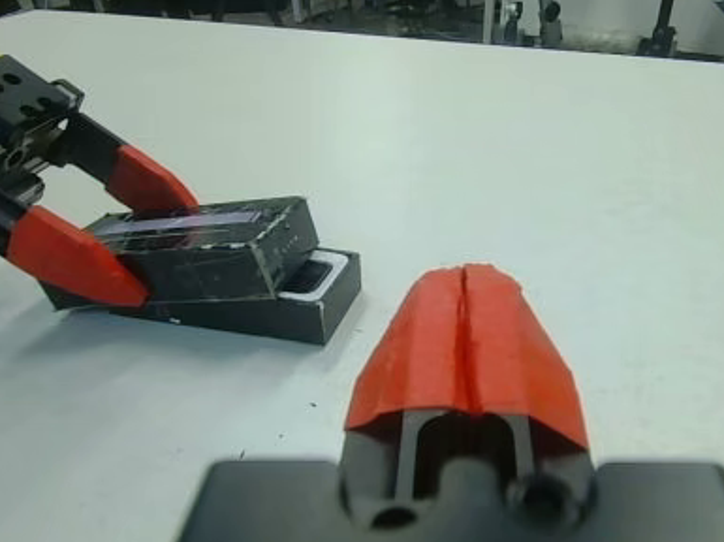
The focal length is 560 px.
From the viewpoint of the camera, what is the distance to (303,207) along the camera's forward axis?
10.34 inches

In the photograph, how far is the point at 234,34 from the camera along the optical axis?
742mm

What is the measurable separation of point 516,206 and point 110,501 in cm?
25.8

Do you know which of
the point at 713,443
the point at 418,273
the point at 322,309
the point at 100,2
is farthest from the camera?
the point at 100,2

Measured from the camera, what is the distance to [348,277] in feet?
0.86

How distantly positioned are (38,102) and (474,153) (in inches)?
10.25

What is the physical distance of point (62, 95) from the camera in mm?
272

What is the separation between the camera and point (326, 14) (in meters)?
3.81

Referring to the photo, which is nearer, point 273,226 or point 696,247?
point 273,226

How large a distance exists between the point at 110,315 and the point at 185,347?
47 mm

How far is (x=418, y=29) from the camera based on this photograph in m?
3.52

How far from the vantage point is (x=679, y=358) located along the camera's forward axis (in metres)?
0.22

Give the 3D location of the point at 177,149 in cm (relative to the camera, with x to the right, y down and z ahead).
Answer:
(-13.0, -8.5, 44.4)

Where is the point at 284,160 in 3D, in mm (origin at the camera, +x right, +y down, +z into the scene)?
(-52, -76, 417)

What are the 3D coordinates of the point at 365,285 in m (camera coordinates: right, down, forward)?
(0.002, 0.007, 0.282)

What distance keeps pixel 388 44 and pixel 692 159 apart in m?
0.41

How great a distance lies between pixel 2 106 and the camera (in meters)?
0.25

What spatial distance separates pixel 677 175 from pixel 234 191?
294 millimetres

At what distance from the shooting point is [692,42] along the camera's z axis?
3.03 m

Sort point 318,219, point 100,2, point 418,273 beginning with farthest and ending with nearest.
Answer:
1. point 100,2
2. point 318,219
3. point 418,273

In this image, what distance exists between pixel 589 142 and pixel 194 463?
359 mm

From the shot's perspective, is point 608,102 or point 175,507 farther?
point 608,102

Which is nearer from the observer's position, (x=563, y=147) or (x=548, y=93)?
(x=563, y=147)
